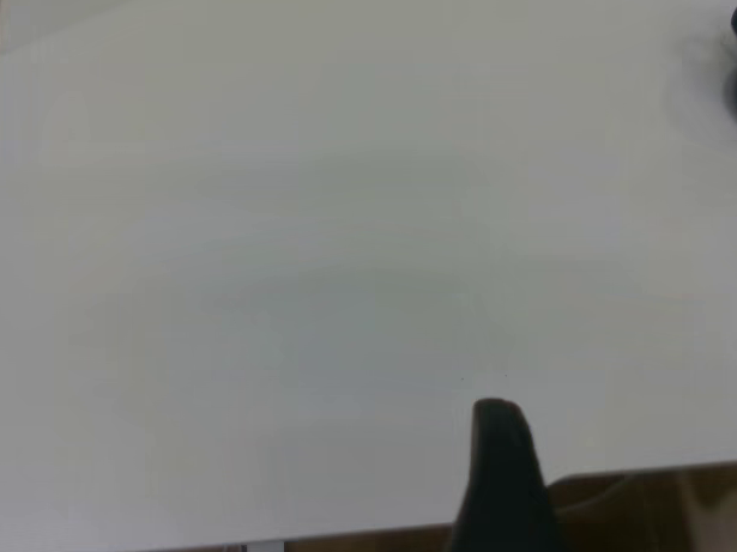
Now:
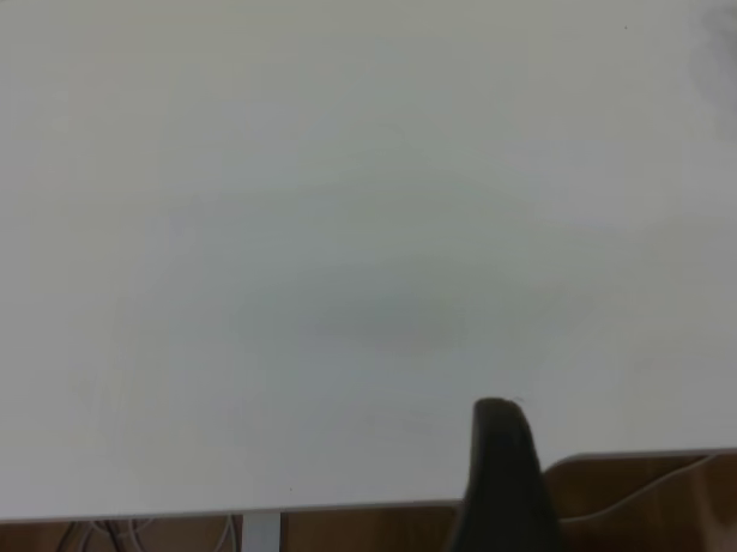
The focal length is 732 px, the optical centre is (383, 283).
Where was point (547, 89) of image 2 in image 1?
[526, 124]
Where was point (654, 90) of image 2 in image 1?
[627, 122]
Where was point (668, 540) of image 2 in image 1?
[655, 523]
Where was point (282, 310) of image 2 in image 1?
[286, 349]
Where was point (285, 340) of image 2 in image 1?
[291, 378]
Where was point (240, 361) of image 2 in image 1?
[250, 399]
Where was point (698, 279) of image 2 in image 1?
[672, 304]
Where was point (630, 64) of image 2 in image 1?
[604, 96]
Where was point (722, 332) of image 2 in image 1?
[695, 354]
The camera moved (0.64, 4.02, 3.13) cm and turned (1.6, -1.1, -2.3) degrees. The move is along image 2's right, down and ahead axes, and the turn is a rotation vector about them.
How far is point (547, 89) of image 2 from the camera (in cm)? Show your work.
Same point in image 1: (526, 124)
Lens distortion: small
Corrected for the turn = (526, 124) rotated by (-1.6, 1.1, 2.3) degrees = (546, 151)
Parallax in y = 151 - 89 = 62 px
Pixels from centre = 151 - 283 = -132 px
Depth = (focal length × move down - pixels from centre × move ahead) / parallax = (732 × 4.02 - (-132) × 3.13) / 62 = (2942.64 - (-413.16)) / 62 = 3355.8 / 62 = 54.1 cm
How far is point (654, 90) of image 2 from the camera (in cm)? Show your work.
Same point in image 1: (627, 122)
Lens distortion: small
Corrected for the turn = (627, 122) rotated by (-1.6, 1.1, 2.3) degrees = (647, 152)
Parallax in y = 152 - 90 = 62 px
Pixels from centre = 152 - 283 = -131 px
Depth = (focal length × move down - pixels from centre × move ahead) / parallax = (732 × 4.02 - (-131) × 3.13) / 62 = (2942.64 - (-410.03)) / 62 = 3352.67 / 62 = 54.1 cm
